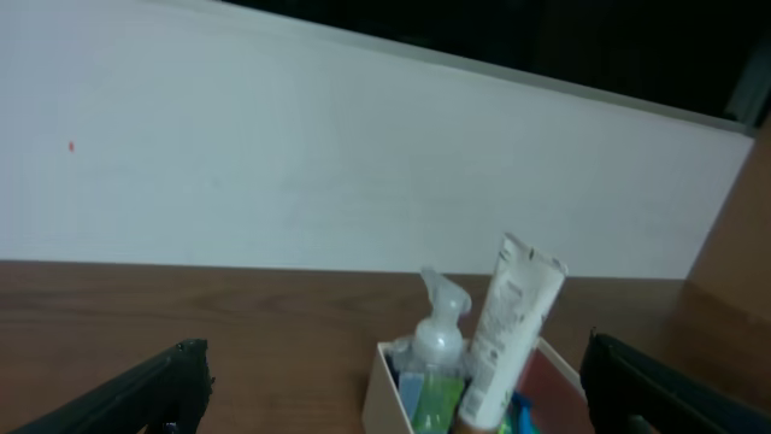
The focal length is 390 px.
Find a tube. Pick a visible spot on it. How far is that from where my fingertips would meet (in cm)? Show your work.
Where the fingertips would meet: pixel (383, 356), depth ≈ 9.5 cm
Tube: pixel (528, 276), depth ≈ 33.5 cm
Ahead = object depth - fingertip depth = 33.5 - 9.5 = 24.0 cm
Right of the fingertips ≈ 12.2 cm
Down from the fingertips ≈ 1.7 cm
Straight-line distance = √(ahead² + right² + down²) = √(24.0² + 12.2² + 1.7²) = 27.0 cm
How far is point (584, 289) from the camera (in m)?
0.792
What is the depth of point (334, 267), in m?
0.672
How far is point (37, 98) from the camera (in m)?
0.470
